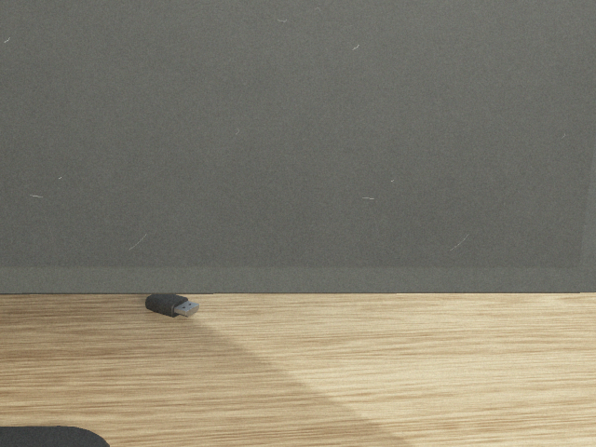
<question>Is the separation between the plug at (170,304) and the camera under 40 cm?</question>
<answer>Nope.</answer>
<question>Is the separation between the spot at pixel (515,202) and the camera under 80 cm?</question>
<answer>Yep.</answer>
<question>Is the separation between the spot at pixel (21,37) and the camera under 17 cm?</question>
<answer>Nope.</answer>
<question>Is the separation between the spot at pixel (386,79) and the camera under 20 cm?</question>
<answer>Nope.</answer>
